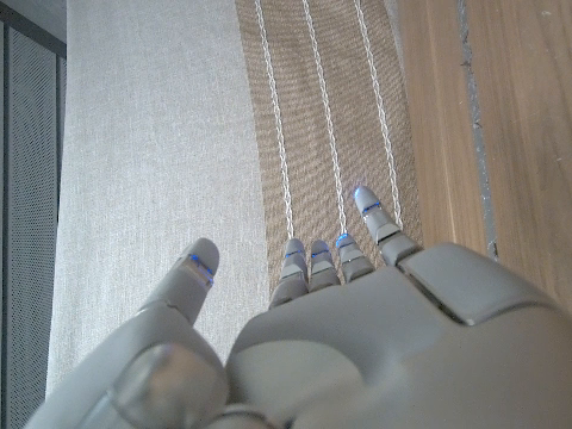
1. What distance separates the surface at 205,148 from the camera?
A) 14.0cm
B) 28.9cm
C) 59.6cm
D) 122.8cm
C) 59.6cm
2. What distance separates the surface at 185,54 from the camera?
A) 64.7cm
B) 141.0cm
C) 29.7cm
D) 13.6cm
A) 64.7cm
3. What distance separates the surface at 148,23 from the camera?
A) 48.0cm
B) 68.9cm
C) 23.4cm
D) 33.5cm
B) 68.9cm
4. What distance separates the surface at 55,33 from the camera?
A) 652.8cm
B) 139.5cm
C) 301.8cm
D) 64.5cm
B) 139.5cm
